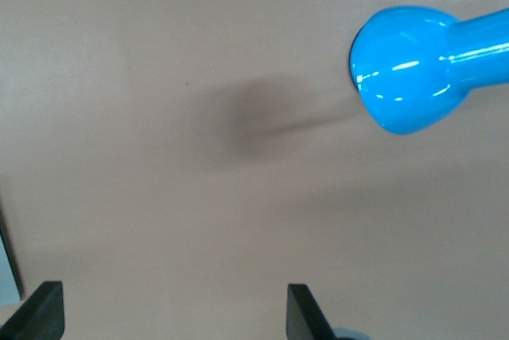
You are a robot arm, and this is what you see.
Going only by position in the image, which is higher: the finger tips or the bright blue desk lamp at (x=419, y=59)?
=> The bright blue desk lamp at (x=419, y=59) is higher in the image.
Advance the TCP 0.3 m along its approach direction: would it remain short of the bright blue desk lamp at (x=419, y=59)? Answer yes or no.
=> No.
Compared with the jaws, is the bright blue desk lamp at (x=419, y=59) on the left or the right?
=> Right, that's it.
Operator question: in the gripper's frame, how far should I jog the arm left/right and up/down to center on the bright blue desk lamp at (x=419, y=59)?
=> Move the gripper 0.193 m right and 0.119 m up.
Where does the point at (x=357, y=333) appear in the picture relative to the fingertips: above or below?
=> In the picture, the point at (x=357, y=333) is below the fingertips.
